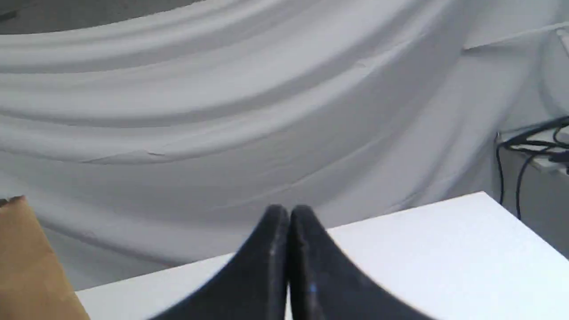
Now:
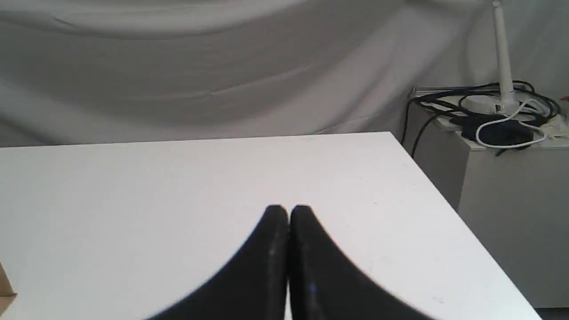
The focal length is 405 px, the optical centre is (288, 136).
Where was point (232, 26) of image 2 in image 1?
[299, 118]
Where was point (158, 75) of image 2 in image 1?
[241, 179]
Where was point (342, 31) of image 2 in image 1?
[405, 97]
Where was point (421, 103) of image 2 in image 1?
[511, 147]
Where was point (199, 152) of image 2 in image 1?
hidden
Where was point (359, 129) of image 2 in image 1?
[449, 187]
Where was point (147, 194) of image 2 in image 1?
hidden
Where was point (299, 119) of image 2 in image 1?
[384, 191]
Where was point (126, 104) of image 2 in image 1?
[218, 212]
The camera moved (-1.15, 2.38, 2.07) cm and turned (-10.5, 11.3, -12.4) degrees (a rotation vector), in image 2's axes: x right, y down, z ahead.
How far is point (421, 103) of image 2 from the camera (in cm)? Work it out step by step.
Same point in image 1: (511, 147)
Lens distortion: small
Corrected for the turn = (511, 147) rotated by (10.5, -11.3, 12.4) degrees = (418, 111)
Parallax in y = 111 - 103 = 8 px, too small to triangulate
Depth by eye ≈ 139.7 cm
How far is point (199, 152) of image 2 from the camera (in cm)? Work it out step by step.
Same point in image 1: hidden, so can't triangulate
Depth by eye ≈ 66.8 cm
